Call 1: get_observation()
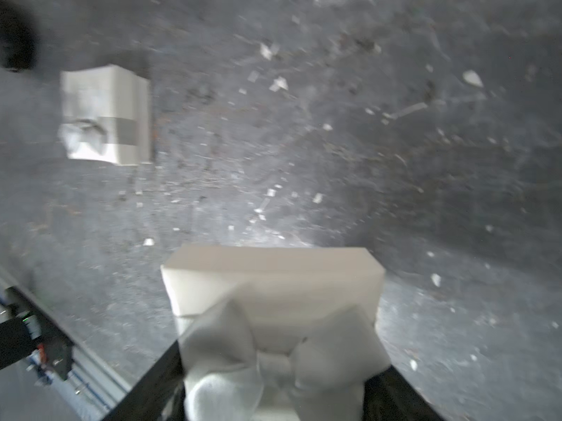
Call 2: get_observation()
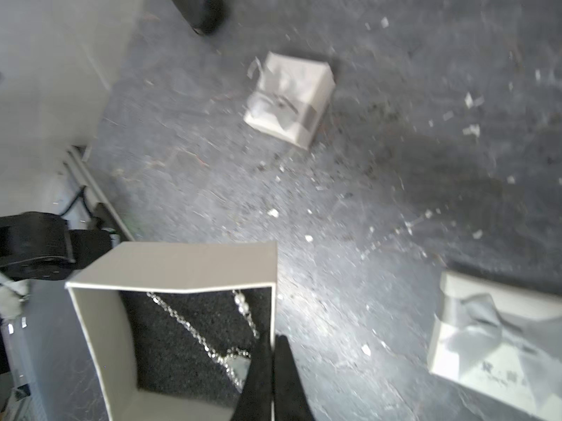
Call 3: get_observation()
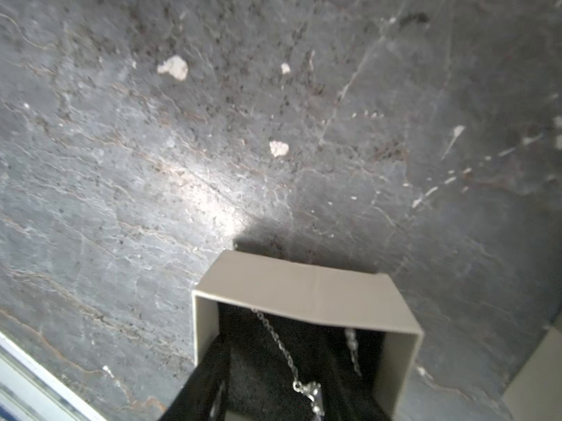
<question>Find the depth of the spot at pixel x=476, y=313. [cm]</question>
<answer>About 9.9cm.</answer>
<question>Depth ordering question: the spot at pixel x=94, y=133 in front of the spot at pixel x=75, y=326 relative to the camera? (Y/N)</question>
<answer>Y.</answer>
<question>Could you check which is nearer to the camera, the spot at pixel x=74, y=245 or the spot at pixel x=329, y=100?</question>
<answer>The spot at pixel x=329, y=100.</answer>
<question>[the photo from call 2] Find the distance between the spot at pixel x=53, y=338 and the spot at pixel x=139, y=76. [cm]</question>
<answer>About 57.0cm.</answer>
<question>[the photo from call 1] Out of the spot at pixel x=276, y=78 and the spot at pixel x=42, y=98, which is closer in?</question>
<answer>The spot at pixel x=276, y=78.</answer>
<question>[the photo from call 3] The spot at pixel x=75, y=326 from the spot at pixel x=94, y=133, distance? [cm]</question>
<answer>About 10.7cm.</answer>
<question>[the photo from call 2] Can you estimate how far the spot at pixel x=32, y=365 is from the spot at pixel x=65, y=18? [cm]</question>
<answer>About 73.9cm.</answer>
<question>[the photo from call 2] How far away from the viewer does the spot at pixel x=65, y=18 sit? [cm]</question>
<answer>About 45.3cm.</answer>
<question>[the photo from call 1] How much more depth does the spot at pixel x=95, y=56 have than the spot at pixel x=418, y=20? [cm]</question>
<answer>About 11.5cm.</answer>
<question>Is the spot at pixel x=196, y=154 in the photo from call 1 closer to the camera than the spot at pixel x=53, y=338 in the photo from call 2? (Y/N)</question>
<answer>Y.</answer>
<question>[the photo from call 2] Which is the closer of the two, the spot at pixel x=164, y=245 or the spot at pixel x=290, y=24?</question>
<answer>The spot at pixel x=164, y=245.</answer>
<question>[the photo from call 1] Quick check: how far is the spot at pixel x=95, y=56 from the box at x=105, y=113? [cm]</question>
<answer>About 10.7cm.</answer>
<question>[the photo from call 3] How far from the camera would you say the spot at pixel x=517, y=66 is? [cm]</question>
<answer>About 7.8cm.</answer>
